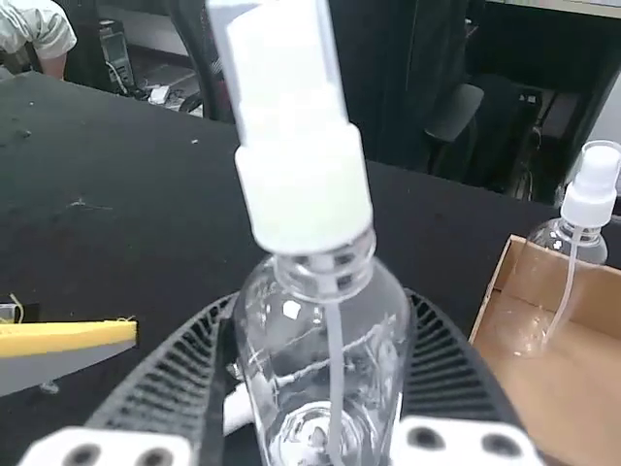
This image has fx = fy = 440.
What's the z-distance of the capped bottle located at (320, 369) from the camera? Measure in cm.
10.9
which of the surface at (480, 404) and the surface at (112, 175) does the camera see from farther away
surface at (112, 175)
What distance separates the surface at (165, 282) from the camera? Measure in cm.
33.0
